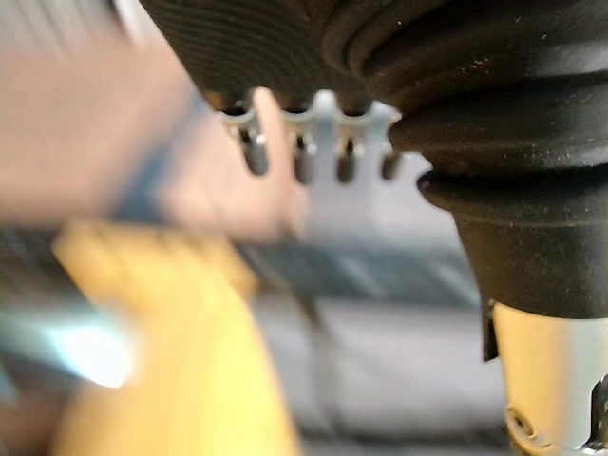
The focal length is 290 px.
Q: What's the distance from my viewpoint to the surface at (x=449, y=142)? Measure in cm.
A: The depth is 6.3 cm.
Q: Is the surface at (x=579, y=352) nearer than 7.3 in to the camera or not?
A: Yep
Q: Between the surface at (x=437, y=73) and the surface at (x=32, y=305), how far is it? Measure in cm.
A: I'd say 29.8 cm.
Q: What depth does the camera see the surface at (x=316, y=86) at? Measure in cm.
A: 7.7 cm.
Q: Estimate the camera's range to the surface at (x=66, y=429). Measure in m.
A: 0.157 m from the camera.
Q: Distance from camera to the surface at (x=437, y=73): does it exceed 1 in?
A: Yep
